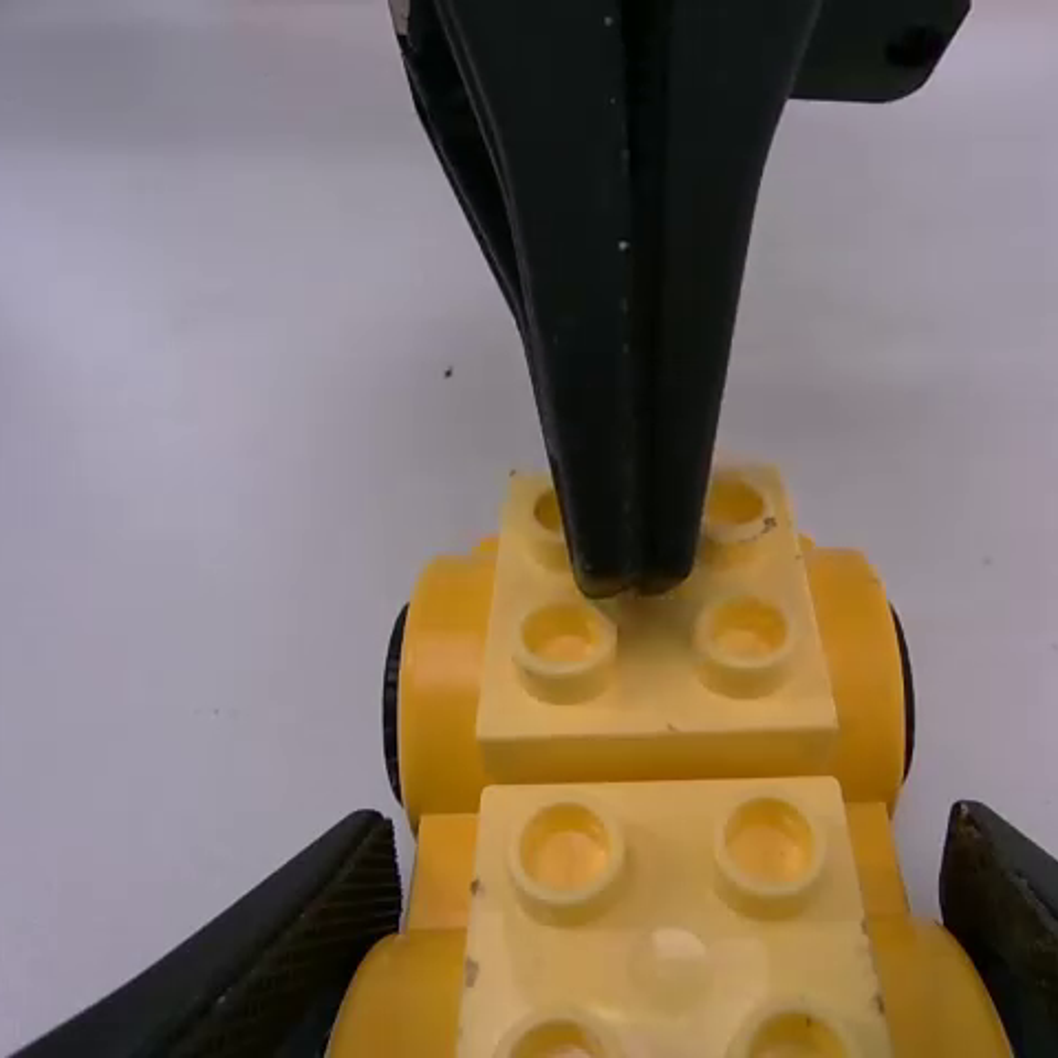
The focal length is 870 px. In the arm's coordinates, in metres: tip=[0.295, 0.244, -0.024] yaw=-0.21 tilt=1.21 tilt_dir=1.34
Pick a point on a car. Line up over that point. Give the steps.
Car: at (662, 686)
Going straight down, the gripper lands at: (665, 856)
Gap right in the image ≈ -0.001 m
Gap up in the image ≈ 0.005 m
Image right, in the arm's axes = (cos(yaw), sin(yaw)) = (cos(-0.21), sin(-0.21)) = (0.978, -0.208)
Image up, in the arm's axes = (-sin(yaw), cos(yaw)) = (0.208, 0.978)
Move = gap right × image right + gap up × image up = -0.001 × (0.978, -0.208) + 0.005 × (0.208, 0.978) = (0.000, 0.005) m
Target = tip + move = (0.295, 0.244) + (0.000, 0.005) = (0.295, 0.249) m
Distance to move = √(0.000² + 0.005²) = 0.005 m
Lined up before moving (within 0.02 m)? 0.005 < 0.02, so yes
